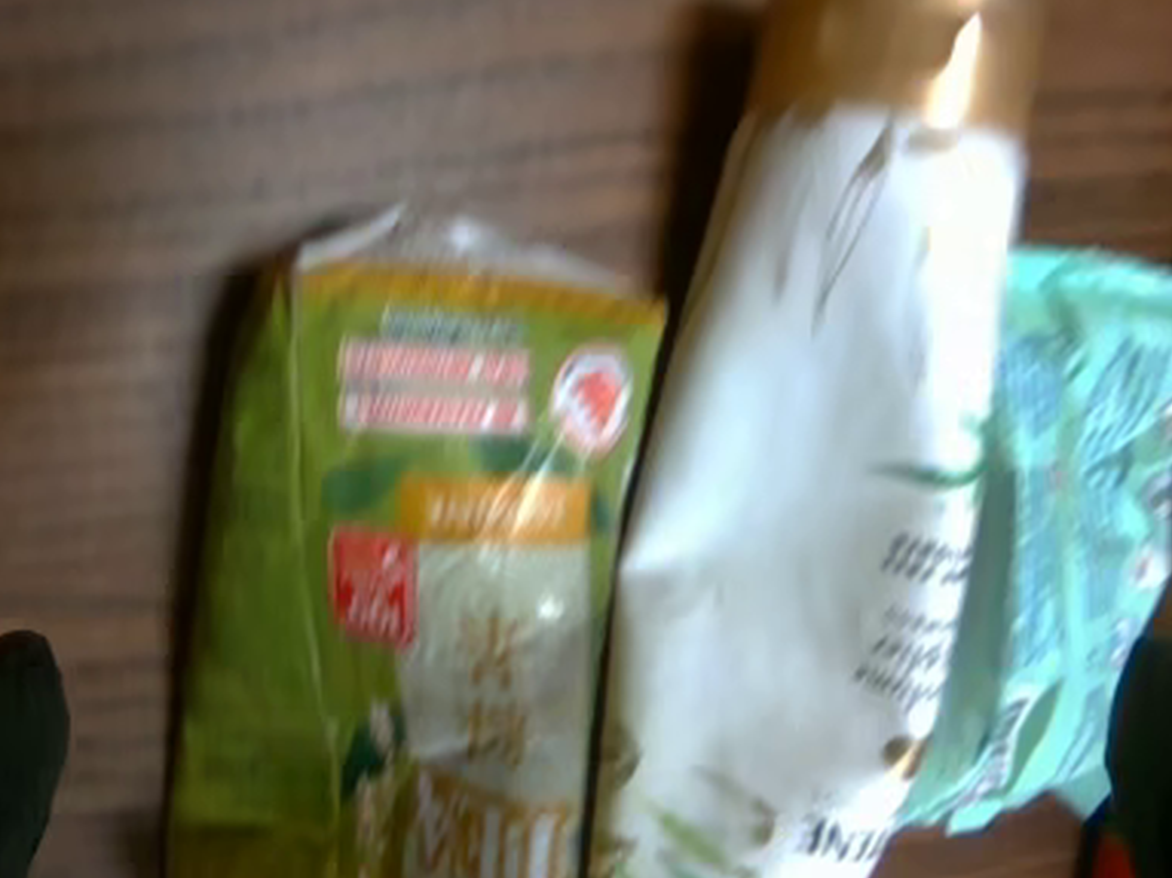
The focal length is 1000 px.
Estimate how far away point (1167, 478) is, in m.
0.213
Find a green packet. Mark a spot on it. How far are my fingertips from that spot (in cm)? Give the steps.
Where the fingertips would meet: pixel (561, 691), depth ≈ 9.5 cm
Green packet: pixel (448, 365), depth ≈ 12.9 cm
Forward = object depth - fingertip depth = 12.9 - 9.5 = 3.4 cm
Right of the fingertips ≈ -1.5 cm
Down from the fingertips ≈ -3.0 cm
Total distance = √(forward² + right² + down²) = √(3.4² + (-1.5)² + (-3.0)²) = 4.8 cm
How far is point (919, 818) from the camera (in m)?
0.195
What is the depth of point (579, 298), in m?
0.138
